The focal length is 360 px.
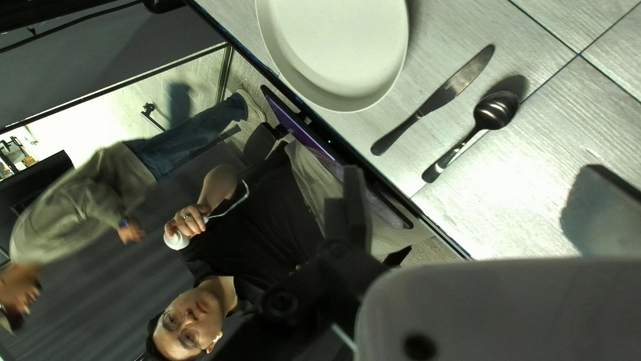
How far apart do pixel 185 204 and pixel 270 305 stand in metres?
2.462

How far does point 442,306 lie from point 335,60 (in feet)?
1.612

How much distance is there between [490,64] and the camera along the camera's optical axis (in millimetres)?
395

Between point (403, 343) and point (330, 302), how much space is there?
0.038m

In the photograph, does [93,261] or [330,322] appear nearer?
[330,322]

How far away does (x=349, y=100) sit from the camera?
54.4 cm

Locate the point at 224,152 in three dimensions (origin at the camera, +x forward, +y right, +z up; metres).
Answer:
(2.723, -0.699, 0.201)

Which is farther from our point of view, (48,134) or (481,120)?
(48,134)

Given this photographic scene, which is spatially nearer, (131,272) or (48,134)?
(131,272)

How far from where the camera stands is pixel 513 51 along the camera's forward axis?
374 mm

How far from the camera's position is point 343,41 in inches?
19.57

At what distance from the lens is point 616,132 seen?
357 millimetres

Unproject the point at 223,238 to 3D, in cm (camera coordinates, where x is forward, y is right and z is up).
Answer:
(117.2, -30.2, -19.1)

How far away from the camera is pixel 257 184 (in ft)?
4.015

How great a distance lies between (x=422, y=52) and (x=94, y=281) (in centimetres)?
215.5

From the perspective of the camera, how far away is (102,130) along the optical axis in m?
3.939

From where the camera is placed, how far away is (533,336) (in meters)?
0.068
